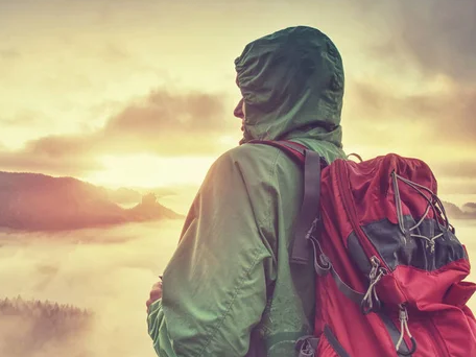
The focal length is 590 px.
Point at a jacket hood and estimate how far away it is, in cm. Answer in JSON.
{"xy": [291, 87], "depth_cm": 143.4}
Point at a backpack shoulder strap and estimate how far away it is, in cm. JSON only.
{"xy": [308, 195], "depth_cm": 123.0}
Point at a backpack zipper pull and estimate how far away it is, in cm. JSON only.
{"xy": [402, 330], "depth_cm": 109.8}
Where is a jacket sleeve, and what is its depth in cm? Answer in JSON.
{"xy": [213, 280], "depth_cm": 119.1}
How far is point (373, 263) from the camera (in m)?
1.122
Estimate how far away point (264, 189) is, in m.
1.215
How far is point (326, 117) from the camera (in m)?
1.447
